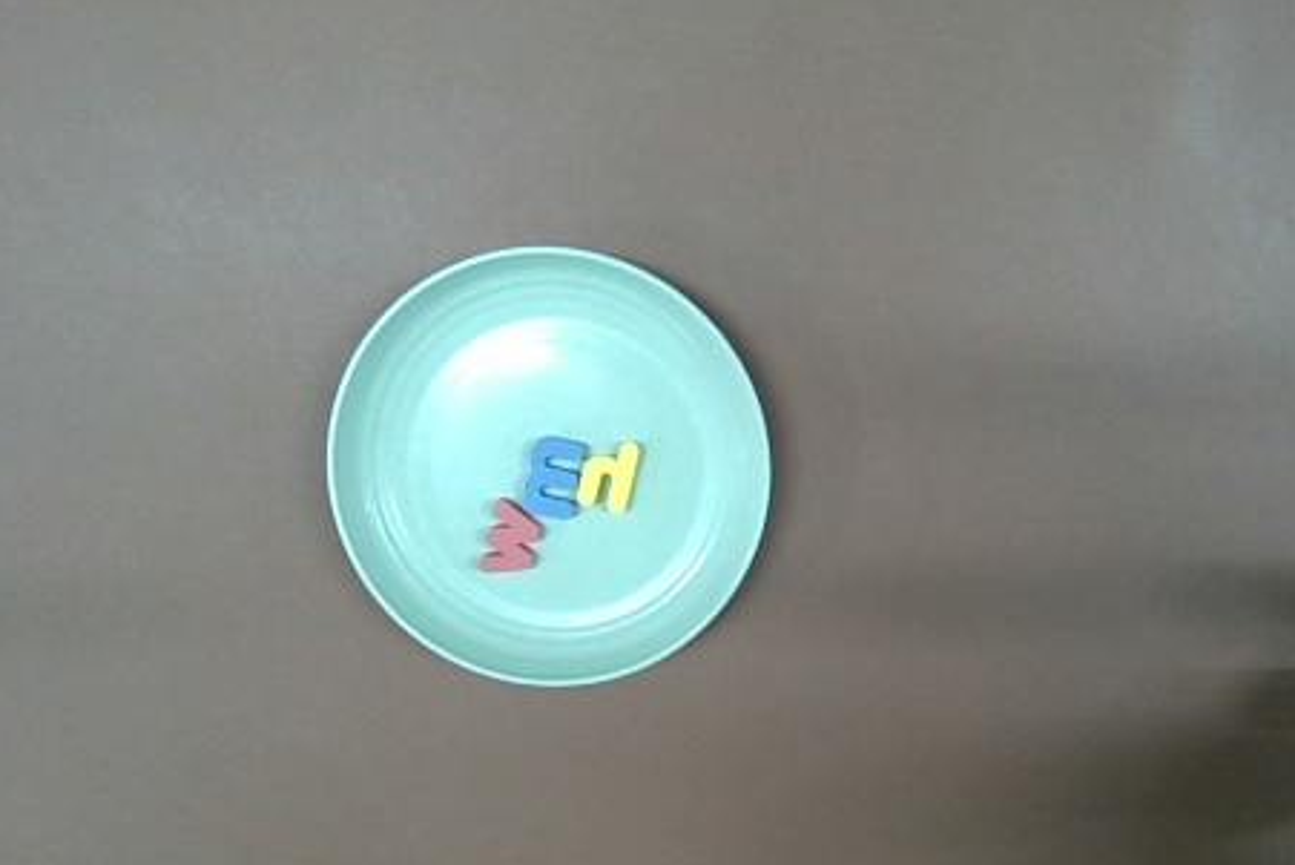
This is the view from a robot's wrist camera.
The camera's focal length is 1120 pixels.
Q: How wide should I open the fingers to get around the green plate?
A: 19.8 centimetres
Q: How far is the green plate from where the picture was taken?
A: 53.0 centimetres
